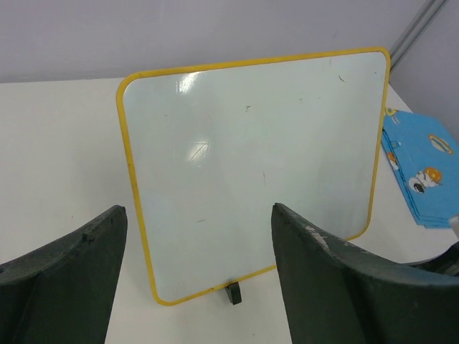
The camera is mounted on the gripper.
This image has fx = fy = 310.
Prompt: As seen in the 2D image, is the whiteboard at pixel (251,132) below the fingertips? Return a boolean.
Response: False.

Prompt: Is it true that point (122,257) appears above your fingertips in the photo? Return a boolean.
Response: False.

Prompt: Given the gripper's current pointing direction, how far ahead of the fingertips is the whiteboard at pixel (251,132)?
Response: Along where the gripper points, the separation between its tips and the whiteboard at pixel (251,132) is 177 millimetres.

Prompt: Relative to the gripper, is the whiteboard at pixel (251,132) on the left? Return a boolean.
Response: false

